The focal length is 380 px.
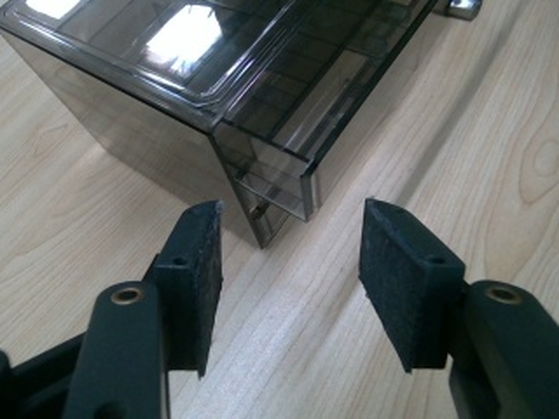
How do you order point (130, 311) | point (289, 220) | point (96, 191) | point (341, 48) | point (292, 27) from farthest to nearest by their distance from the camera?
point (96, 191)
point (289, 220)
point (341, 48)
point (292, 27)
point (130, 311)

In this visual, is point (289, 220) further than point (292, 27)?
Yes

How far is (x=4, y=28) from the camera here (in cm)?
15.5

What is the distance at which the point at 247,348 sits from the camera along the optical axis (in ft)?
0.607

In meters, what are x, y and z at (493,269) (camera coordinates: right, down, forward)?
(0.103, 0.029, 0.190)

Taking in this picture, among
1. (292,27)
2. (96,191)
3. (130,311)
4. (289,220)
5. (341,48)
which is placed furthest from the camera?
(96,191)

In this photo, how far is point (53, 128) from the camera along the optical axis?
26.3 cm

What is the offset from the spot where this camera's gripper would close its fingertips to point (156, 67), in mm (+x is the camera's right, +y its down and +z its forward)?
(-44, -57, 15)

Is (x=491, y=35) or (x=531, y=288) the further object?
(x=491, y=35)

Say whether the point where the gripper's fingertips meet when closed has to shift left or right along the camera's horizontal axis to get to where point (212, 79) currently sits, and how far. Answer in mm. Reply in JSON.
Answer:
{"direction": "left", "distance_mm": 24}

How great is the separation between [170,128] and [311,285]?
0.357 ft

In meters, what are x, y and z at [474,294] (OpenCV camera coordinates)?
(0.034, 0.015, 0.069)

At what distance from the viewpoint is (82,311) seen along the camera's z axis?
20.1 centimetres

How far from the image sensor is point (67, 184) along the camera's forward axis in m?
0.240

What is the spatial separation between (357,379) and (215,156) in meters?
0.121

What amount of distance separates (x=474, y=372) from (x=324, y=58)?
0.132m

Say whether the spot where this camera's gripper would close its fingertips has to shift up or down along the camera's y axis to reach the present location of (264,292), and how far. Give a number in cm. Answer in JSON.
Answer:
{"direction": "down", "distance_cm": 3.5}

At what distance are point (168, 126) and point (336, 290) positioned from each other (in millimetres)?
116

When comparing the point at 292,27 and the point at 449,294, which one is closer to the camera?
the point at 449,294

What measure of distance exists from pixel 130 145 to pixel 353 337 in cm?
14.6

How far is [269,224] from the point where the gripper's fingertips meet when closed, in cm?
7.9

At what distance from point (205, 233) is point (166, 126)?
5.9cm

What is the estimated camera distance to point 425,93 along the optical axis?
0.240 meters

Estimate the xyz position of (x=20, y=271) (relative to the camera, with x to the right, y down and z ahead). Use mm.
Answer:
(-155, 37, 215)

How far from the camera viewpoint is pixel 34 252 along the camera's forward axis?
0.722 feet

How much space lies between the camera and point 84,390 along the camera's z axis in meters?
0.049

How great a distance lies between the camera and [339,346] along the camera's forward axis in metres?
0.182
